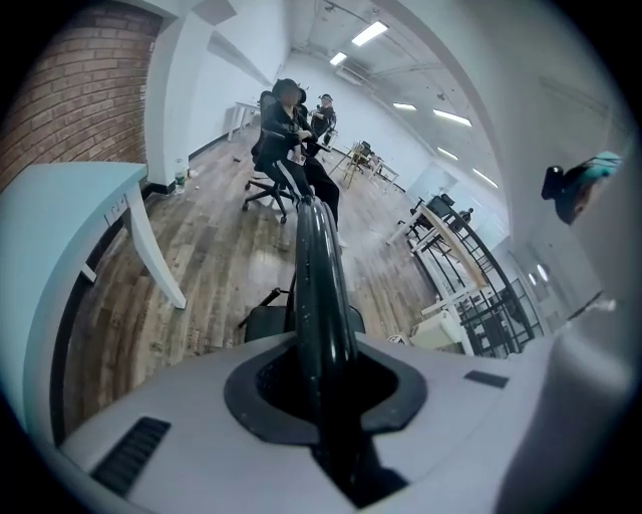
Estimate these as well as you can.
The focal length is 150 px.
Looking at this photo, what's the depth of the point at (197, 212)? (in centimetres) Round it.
109 cm

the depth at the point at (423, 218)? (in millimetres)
2838 mm

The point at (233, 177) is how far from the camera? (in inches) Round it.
64 in

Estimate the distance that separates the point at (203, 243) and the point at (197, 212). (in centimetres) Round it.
39 cm

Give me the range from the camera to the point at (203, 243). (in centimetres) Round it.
96 cm

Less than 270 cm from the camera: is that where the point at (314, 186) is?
yes

